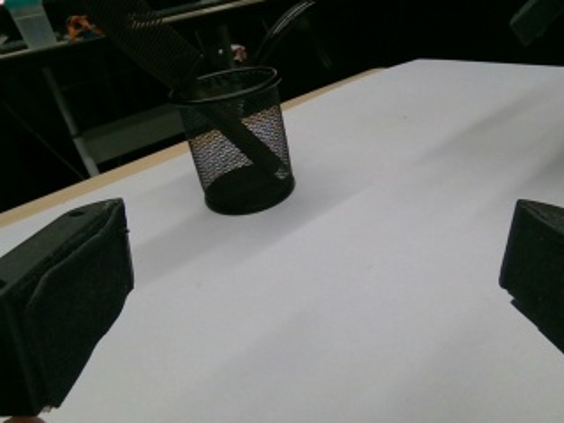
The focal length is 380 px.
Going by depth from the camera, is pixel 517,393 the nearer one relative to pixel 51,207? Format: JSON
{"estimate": true}
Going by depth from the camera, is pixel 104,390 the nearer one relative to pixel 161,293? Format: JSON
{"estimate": true}
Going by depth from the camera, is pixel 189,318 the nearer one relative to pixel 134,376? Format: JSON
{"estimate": false}
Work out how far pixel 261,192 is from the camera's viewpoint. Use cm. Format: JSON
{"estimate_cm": 30.9}
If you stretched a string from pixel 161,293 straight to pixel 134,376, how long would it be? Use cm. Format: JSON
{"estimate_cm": 6.1}
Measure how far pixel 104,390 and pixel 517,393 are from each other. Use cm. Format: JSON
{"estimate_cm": 19.0}
